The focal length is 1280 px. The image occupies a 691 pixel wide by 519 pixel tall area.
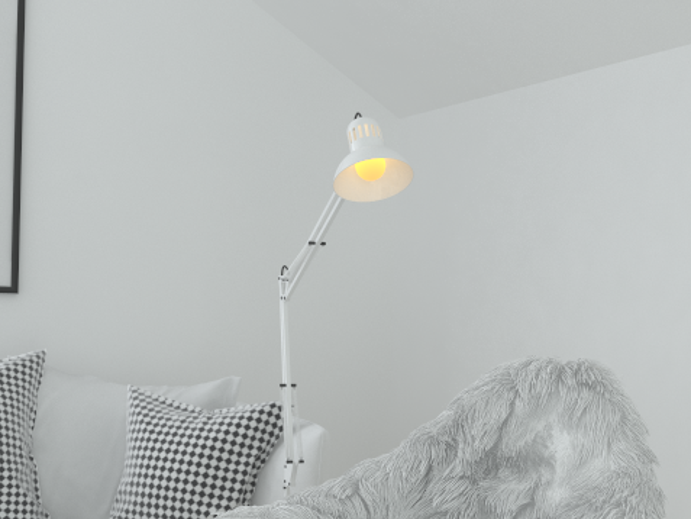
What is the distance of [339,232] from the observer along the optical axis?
3991 mm

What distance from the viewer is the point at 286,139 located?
393cm

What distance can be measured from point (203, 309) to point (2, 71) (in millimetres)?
864

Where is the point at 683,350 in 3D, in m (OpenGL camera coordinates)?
(0.72, -0.19, -2.70)

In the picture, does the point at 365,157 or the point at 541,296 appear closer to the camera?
the point at 365,157

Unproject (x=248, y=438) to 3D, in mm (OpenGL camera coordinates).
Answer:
(-220, -408, -2922)

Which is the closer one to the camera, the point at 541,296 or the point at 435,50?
the point at 541,296

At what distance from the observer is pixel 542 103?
10.8 feet

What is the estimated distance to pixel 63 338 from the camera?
12.0 ft

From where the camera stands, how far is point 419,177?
12.9 feet

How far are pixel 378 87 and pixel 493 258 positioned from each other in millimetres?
755

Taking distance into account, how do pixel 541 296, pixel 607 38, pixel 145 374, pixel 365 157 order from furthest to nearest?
pixel 145 374
pixel 541 296
pixel 607 38
pixel 365 157

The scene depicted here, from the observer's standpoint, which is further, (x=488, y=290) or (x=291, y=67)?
(x=291, y=67)

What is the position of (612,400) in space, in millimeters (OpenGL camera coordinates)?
(453, -239, -2151)

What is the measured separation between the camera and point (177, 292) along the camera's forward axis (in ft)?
12.4

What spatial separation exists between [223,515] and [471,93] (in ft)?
5.95

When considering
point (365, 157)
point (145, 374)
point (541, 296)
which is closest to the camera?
point (365, 157)

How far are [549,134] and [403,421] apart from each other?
1.13 m

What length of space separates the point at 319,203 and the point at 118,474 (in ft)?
3.87

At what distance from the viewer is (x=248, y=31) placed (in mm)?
3884

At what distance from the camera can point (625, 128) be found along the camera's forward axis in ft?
9.64

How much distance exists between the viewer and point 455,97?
3683 millimetres

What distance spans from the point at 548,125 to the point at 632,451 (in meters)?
1.36
